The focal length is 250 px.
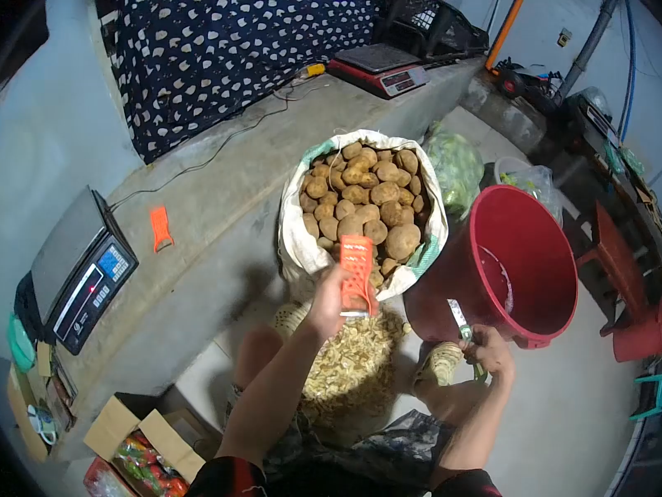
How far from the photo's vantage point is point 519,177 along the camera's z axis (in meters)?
1.13

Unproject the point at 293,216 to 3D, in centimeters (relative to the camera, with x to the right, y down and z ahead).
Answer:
(-7.2, -6.1, 47.7)

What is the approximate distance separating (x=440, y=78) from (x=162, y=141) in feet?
4.17

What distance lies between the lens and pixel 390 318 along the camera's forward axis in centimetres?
93.8

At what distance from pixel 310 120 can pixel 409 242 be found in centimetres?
51.1

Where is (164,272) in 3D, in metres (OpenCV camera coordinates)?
(-0.381, 0.054, 0.489)

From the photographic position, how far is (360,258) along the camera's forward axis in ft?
1.33

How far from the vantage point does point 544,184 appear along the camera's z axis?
1.06 meters

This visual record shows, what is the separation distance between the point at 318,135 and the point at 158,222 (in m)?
0.51

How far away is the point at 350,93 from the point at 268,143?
0.41 metres

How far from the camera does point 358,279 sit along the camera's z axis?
40.1cm

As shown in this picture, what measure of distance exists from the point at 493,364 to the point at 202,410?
0.93m

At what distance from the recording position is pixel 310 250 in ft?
1.58

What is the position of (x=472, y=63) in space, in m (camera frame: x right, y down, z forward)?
(1.051, -1.418, 1.317)

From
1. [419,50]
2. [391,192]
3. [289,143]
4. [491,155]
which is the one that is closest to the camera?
[391,192]

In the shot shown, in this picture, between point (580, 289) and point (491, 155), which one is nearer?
point (580, 289)

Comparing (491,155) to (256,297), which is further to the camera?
(491,155)

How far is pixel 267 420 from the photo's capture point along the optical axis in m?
0.32

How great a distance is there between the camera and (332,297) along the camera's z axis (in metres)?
0.35

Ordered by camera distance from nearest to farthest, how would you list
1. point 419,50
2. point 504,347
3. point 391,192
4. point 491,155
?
1. point 504,347
2. point 391,192
3. point 419,50
4. point 491,155

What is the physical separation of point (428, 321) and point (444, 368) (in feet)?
0.63

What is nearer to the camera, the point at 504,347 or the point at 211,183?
the point at 504,347

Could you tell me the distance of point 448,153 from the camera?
102.6 cm
